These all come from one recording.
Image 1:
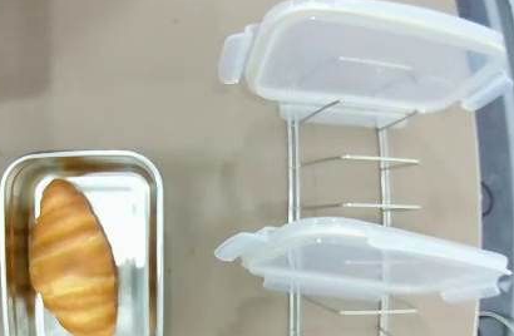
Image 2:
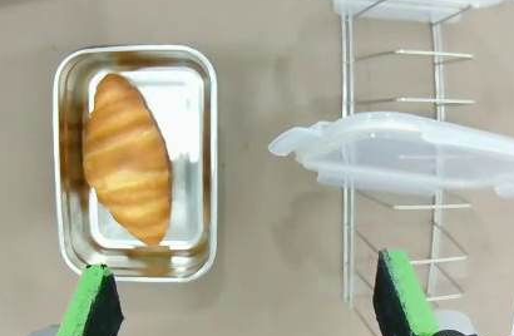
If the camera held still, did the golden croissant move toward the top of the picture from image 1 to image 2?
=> yes
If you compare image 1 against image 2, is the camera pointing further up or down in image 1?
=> up
